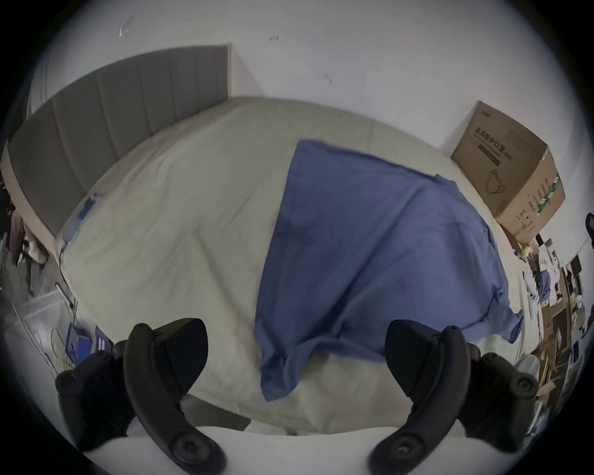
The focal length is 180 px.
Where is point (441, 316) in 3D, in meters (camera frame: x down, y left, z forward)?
(0.116, -0.214, 0.185)

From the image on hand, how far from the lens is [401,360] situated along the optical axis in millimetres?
61

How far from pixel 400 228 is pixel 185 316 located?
353 mm

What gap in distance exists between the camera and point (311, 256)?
227 mm

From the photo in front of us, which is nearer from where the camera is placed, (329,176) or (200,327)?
(200,327)

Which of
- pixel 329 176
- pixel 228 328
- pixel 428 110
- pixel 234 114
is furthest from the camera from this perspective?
pixel 428 110

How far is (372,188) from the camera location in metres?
0.342

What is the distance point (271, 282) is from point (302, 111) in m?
0.735

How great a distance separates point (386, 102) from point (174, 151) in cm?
106.0

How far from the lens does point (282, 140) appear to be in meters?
0.416

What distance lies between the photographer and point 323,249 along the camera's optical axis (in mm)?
235

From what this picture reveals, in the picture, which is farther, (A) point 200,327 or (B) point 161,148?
(B) point 161,148

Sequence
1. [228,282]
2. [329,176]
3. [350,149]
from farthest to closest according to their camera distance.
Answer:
[350,149]
[329,176]
[228,282]

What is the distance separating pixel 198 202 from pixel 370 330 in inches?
12.12

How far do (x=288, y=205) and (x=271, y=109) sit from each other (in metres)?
0.612

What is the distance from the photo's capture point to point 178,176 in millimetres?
290

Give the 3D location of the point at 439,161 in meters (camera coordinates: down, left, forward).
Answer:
(-0.370, -0.687, 0.615)

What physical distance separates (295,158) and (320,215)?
0.172 meters

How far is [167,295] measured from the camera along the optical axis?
167 millimetres

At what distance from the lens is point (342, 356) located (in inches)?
6.34

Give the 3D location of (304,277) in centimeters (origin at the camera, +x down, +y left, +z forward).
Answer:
(4.7, -0.8, 20.8)

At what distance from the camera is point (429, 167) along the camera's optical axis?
0.511m

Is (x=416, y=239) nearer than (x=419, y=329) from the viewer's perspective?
No
